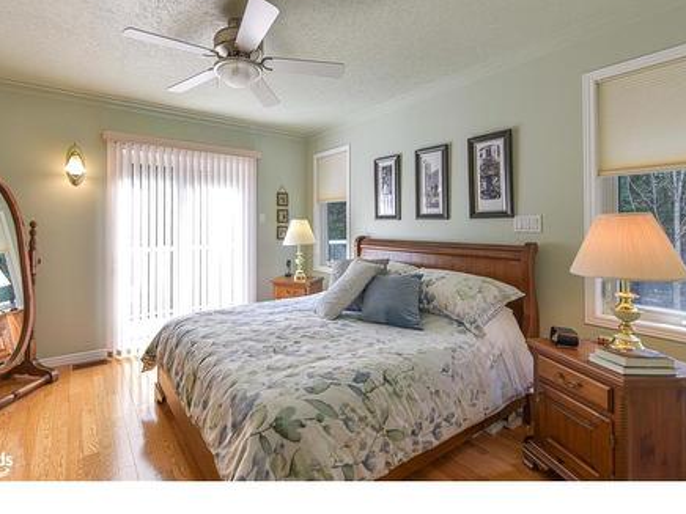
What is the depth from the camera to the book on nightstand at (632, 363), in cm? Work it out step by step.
Edge pixels: (588, 359), (675, 367)
True span across the line of sight ≈ 35.1 cm
Apparent span = √((675 - 588)² + (367 - 359)²) = 87 px
Focal length ≈ 350 px
Depth = focal length · true span / apparent span = 350 · 35.1 / 87 = 141.2 cm
